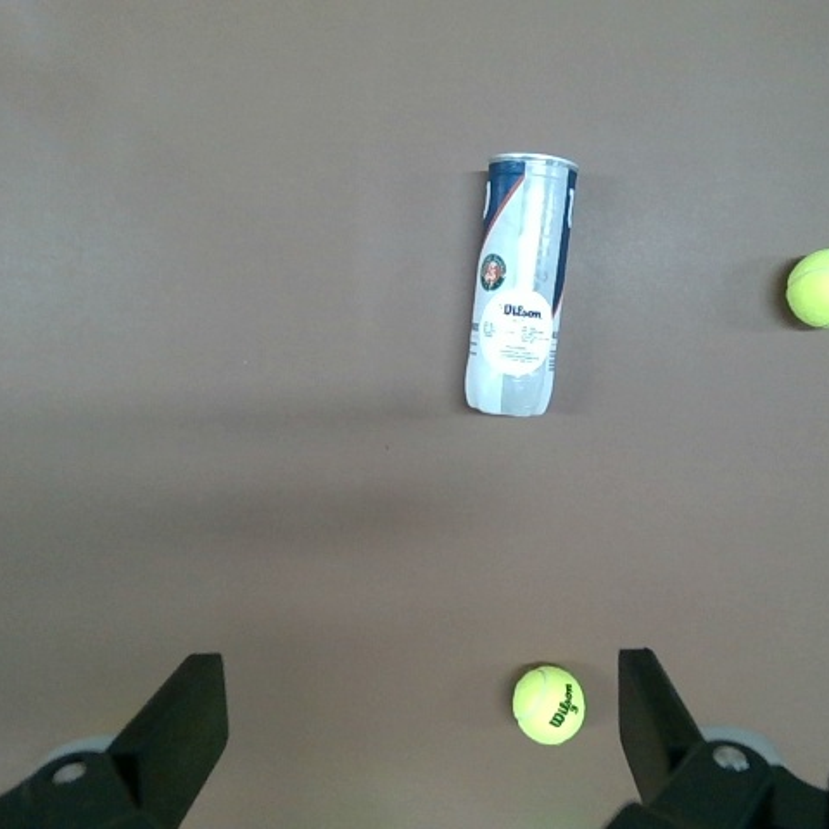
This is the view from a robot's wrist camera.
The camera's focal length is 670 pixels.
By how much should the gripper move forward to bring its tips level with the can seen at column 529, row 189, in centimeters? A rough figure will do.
Around 39 cm.
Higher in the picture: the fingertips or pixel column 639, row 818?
The fingertips.
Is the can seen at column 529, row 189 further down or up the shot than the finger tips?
Up.
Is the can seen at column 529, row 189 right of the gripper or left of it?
Right.
